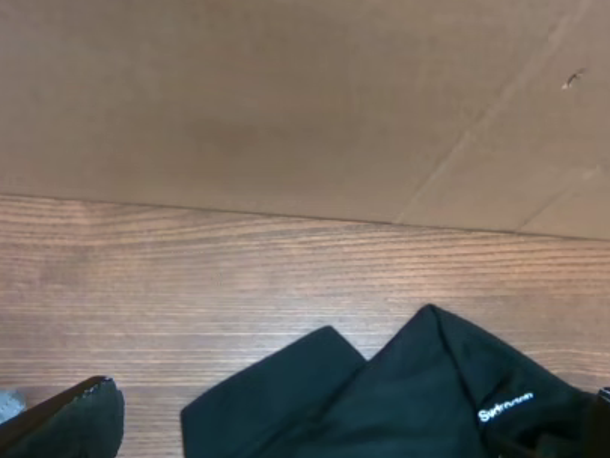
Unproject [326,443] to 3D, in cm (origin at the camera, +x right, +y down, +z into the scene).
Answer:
(1.8, 17.8, 40.5)

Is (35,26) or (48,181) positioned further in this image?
(48,181)

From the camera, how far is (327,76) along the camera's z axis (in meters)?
0.30

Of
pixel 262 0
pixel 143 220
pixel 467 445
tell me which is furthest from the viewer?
pixel 143 220

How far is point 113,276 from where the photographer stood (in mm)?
445

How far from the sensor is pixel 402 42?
27.5 cm

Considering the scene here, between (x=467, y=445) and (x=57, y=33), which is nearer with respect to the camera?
(x=57, y=33)

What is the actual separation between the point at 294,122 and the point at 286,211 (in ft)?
0.48

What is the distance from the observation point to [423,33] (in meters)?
0.27

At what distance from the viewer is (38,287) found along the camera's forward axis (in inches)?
17.03

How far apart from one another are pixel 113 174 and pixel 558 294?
1.492ft

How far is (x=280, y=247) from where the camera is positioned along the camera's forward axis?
0.48m

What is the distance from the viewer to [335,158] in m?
0.39

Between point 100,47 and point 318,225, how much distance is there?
266 mm

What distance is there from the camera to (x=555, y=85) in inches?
11.95

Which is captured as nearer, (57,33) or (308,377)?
(57,33)

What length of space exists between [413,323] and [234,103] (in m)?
0.27

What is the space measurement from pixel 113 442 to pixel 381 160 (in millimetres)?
324

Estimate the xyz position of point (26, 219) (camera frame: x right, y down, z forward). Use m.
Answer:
(-0.243, -0.009, 0.458)

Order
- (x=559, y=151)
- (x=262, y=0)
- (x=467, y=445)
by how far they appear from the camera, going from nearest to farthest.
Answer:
(x=262, y=0), (x=559, y=151), (x=467, y=445)

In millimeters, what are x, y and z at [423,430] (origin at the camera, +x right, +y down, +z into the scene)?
(105, 177, 420)

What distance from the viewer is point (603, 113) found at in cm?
32.8

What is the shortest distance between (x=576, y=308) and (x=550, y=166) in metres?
0.20
